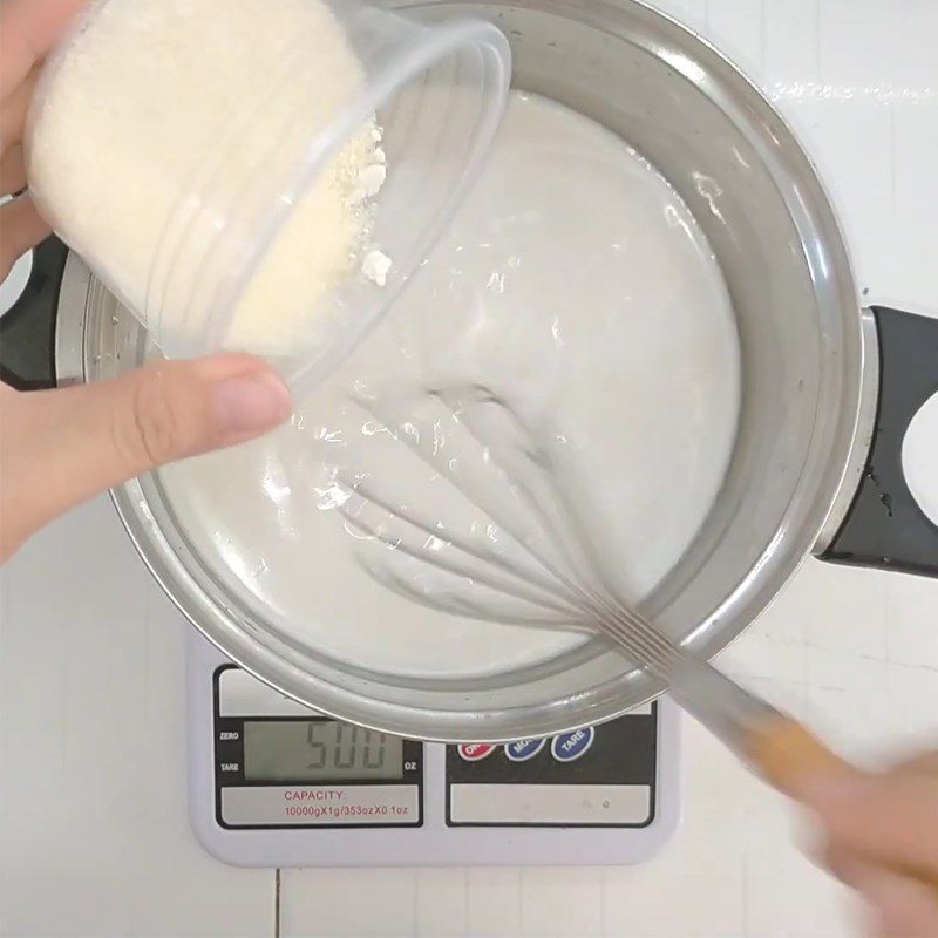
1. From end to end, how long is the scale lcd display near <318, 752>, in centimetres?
5.2 cm
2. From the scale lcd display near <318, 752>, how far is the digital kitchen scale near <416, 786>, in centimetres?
3.4 cm
